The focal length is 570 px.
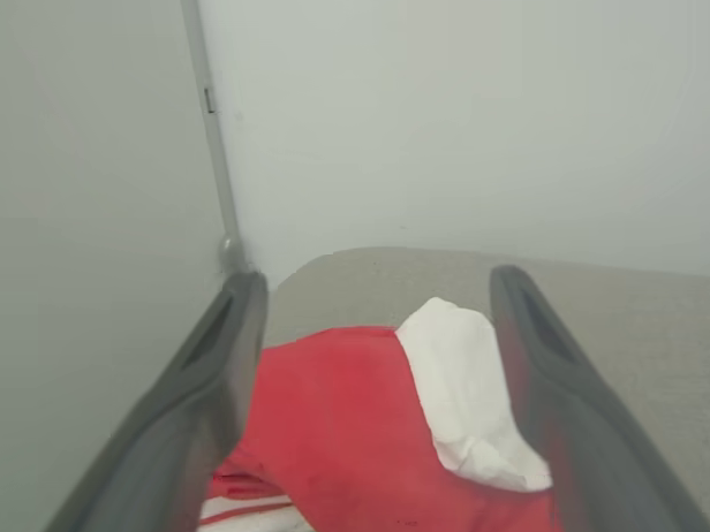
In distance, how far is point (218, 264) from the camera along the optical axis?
86.7 cm

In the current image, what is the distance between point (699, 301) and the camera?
42.0cm

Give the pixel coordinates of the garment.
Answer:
(371, 447)

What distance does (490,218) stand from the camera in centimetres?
72.2

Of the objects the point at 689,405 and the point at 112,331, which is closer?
the point at 689,405

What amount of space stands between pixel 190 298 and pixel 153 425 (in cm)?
77.0

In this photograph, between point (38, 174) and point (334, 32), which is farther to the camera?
point (334, 32)

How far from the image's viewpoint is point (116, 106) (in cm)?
65.6

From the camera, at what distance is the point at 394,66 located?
68.5cm

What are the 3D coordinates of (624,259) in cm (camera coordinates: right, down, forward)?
(33.2, -0.8, 67.0)

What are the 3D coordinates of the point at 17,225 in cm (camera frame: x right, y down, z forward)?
(-32.6, -4.0, 56.6)

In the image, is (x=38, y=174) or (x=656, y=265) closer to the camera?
(x=38, y=174)

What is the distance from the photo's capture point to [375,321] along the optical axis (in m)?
0.445

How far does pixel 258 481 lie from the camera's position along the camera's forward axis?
25.6 centimetres

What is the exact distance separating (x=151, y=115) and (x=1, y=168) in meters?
0.205

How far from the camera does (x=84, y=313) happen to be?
2.150 feet

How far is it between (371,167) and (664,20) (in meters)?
0.386

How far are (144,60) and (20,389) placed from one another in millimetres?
390
